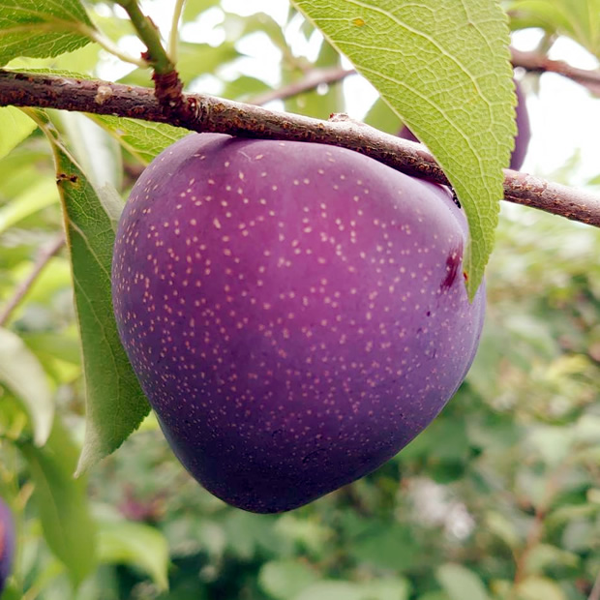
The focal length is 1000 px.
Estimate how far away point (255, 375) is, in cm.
12.9
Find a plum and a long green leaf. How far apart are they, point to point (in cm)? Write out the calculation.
Plum: at (289, 311), depth: about 12.7 cm
Long green leaf: at (96, 315), depth: about 16.2 cm
Offset across the image: about 3.2 cm
Depth offset = 16.2 - 12.7 = 3.5 cm
Straight-line distance = sqrt(offset across the image^2 + depth offset^2) = sqrt(3.2^2 + 3.5^2) = 4.7 cm
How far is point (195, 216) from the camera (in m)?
0.130
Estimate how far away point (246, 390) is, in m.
0.130
